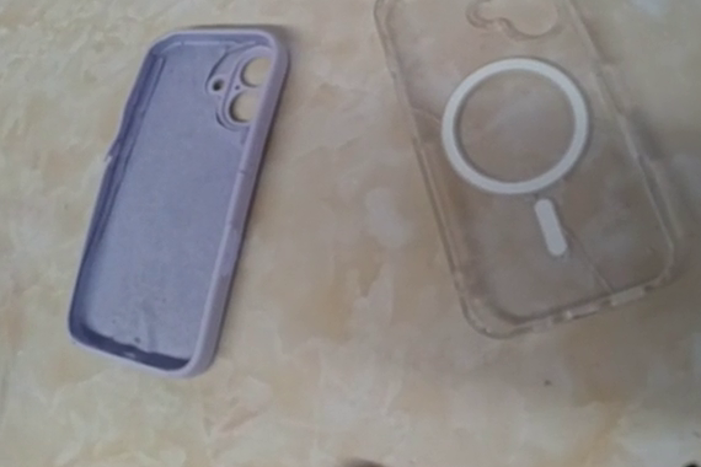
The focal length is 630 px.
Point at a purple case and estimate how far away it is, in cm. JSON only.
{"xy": [156, 268], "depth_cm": 25.9}
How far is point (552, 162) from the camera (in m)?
0.226
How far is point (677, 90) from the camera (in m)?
0.221
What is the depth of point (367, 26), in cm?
26.7
